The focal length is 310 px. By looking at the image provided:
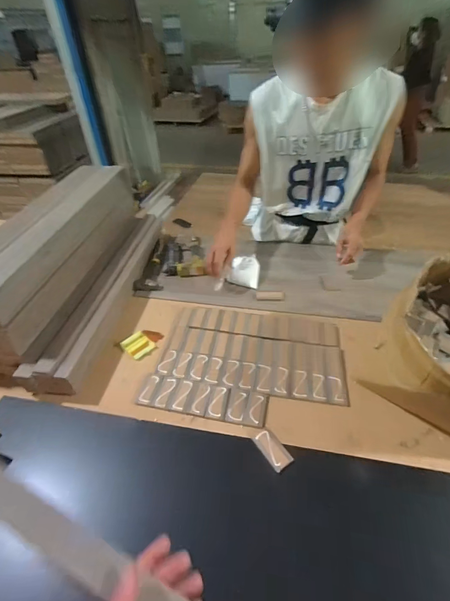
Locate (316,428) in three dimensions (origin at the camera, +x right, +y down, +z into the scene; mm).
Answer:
(189, 263, 644)

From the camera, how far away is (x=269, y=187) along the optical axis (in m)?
1.017

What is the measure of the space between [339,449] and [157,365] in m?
0.436

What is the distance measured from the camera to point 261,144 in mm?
920

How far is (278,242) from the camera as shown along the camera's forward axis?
1.159 m

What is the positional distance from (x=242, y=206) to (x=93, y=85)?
153.3 centimetres

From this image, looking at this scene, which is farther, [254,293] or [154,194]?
[154,194]

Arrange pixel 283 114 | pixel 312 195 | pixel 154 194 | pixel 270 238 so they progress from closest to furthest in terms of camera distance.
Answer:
pixel 283 114 → pixel 312 195 → pixel 270 238 → pixel 154 194

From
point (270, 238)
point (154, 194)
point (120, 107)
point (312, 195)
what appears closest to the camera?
point (312, 195)

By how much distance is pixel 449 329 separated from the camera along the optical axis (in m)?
0.670

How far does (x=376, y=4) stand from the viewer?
67.6cm

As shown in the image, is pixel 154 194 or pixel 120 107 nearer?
pixel 120 107

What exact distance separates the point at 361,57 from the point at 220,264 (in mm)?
610

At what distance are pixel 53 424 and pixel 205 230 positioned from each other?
1.640m

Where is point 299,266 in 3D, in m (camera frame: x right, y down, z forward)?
(0.247, -0.114, 1.029)

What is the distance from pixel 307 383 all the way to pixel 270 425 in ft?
0.429

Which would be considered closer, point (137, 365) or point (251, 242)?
point (137, 365)

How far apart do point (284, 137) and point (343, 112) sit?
163 mm

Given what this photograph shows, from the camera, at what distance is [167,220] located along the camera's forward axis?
2250 millimetres

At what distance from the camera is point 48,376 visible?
2.257 feet

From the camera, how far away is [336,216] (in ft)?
3.341

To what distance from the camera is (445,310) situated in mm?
702

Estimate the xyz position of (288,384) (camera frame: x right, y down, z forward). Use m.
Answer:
(0.144, 0.190, 0.712)
